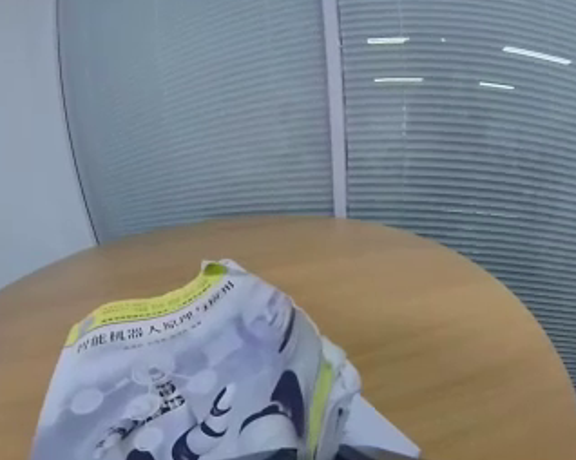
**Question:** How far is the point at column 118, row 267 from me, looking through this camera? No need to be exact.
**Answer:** 0.45m

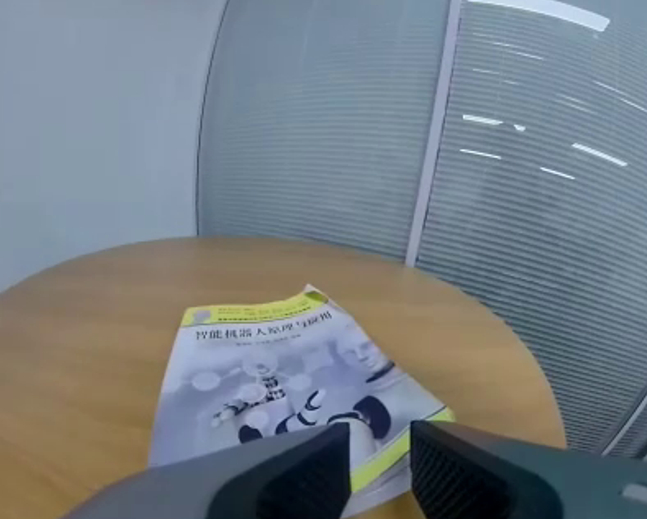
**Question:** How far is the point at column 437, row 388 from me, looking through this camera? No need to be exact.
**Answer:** 0.20m

